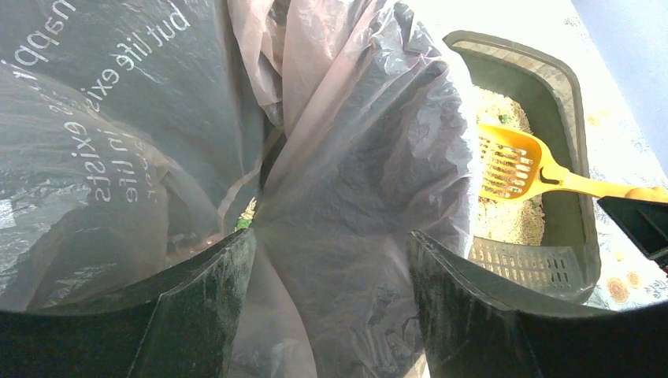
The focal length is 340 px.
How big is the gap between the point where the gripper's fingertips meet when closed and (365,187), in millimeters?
56

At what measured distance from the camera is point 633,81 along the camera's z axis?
2.234ft

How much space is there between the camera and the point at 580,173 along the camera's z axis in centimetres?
44.6

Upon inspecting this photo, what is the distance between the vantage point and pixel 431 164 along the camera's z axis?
16.2 cm

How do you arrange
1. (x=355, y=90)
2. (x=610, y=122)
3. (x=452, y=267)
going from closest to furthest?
(x=452, y=267), (x=355, y=90), (x=610, y=122)

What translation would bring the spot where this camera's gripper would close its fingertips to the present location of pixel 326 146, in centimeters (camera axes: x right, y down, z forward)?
(-0.3, -4.6, 5.1)

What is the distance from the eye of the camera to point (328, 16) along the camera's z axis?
0.593 feet

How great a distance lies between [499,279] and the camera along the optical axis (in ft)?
0.294

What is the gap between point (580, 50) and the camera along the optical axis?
0.678 m

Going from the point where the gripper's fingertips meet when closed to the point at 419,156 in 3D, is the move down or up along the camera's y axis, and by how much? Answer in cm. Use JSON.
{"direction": "up", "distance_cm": 3.7}

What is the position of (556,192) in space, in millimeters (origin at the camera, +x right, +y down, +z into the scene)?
(316, 0, 479)

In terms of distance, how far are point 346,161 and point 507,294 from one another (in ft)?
0.434

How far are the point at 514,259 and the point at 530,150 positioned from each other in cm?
15.1

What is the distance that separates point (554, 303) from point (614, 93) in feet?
2.637

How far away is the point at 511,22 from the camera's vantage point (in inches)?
25.81

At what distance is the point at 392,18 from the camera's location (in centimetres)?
16.6

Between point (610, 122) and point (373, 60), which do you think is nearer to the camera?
point (373, 60)

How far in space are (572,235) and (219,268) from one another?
18.71 inches

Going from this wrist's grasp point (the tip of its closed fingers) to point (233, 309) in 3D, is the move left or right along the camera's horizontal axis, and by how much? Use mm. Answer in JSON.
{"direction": "left", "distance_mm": 35}

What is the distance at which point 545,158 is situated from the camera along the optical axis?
1.399 feet

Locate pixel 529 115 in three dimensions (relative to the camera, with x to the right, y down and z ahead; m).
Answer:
(0.316, -0.126, 0.546)

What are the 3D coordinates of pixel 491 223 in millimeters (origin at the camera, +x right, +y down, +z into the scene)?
(216, 42, 469)

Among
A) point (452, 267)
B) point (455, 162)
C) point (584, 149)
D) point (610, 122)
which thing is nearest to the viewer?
point (452, 267)

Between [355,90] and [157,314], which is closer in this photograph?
[157,314]

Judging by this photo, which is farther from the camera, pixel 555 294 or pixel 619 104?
pixel 619 104

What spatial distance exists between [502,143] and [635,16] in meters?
0.526

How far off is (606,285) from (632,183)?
21.1cm
